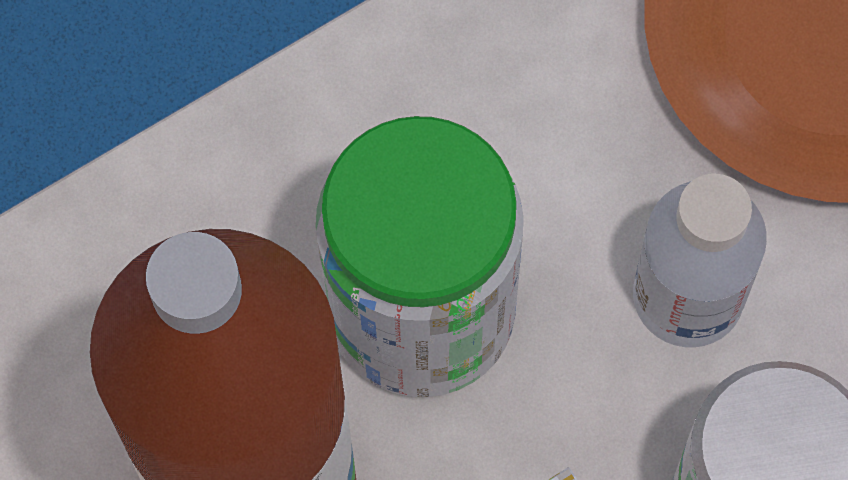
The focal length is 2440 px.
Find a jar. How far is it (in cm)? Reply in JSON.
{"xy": [420, 255], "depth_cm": 97.6}
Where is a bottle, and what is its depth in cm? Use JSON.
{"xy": [222, 363], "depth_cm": 82.2}
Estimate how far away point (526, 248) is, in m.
1.126
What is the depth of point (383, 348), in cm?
103.6
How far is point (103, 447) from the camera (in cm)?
109.6
